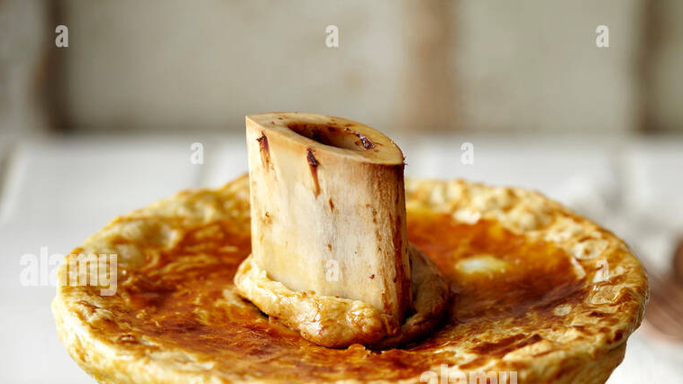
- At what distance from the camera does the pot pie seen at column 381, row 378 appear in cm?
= 64.2
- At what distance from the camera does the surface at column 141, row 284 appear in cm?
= 70.9
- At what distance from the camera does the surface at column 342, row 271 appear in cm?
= 67.7
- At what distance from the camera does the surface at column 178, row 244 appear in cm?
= 74.0
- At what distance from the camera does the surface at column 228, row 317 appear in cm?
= 69.2
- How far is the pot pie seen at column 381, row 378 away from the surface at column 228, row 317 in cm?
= 7.8
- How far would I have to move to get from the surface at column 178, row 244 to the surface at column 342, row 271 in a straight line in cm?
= 9.2
